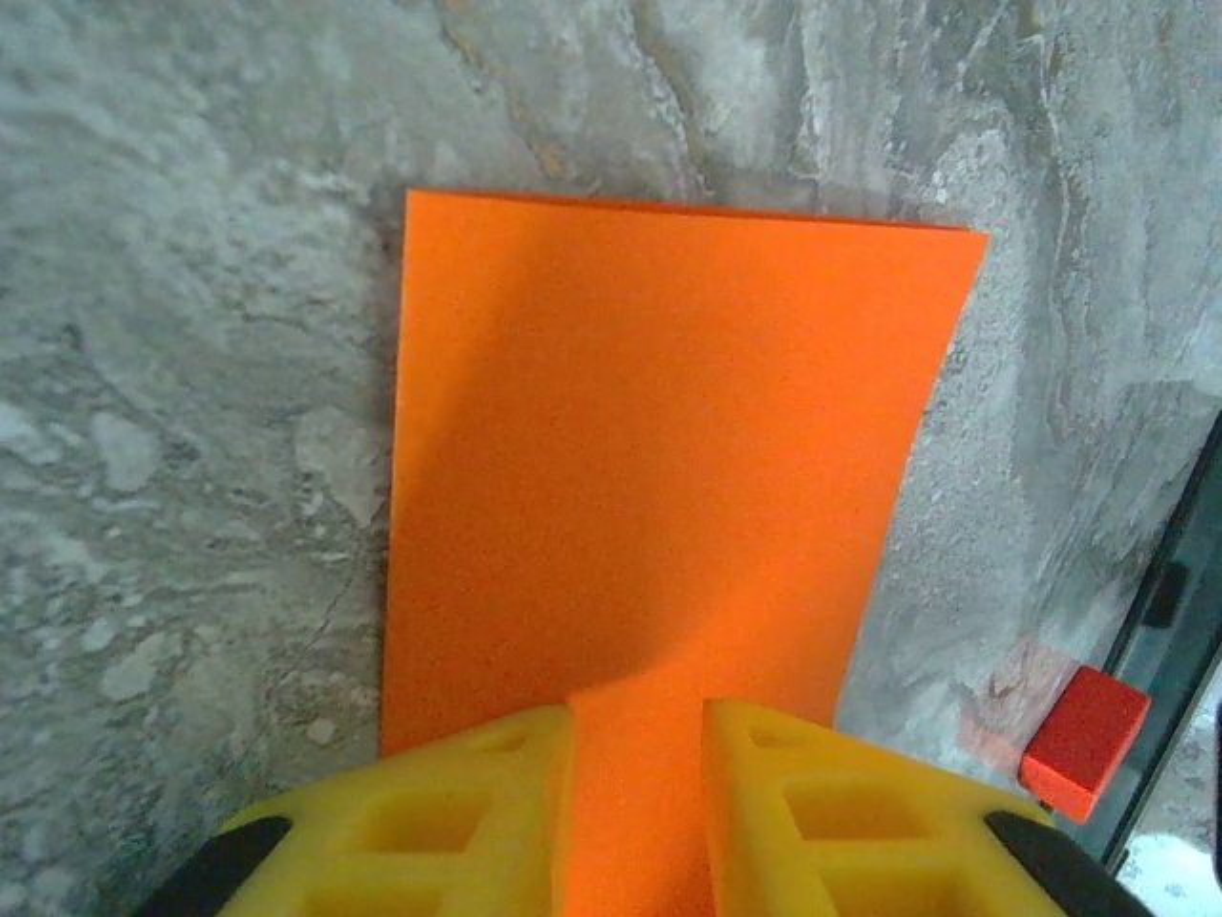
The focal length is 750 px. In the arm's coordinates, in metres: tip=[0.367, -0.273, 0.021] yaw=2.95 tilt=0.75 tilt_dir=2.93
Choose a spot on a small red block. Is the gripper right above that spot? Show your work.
Small red block: at (1085, 742)
Spot straight below the gripper: (604, 720)
Error right in the image ≈ 0.265 m
Error up in the image ≈ -0.187 m
Image right, in the arm's axes = (cos(yaw), sin(yaw)) = (cos(2.95), sin(2.95)) = (-0.982, 0.190)
Image up, in the arm's axes = (-sin(yaw), cos(yaw)) = (-0.190, -0.982)
Move = error right × image right + error up × image up = 0.265 × (-0.982, 0.190) + (-0.187) × (-0.190, -0.982) = (-0.225, 0.234) m
Target = tip + move = (0.367, -0.273) + (-0.225, 0.234) = (0.142, -0.039) m
Length of the move = √((-0.225)² + 0.234²) = 0.325 m
Lined up (within 0.02 m)? 0.325 ≥ 0.02, so no
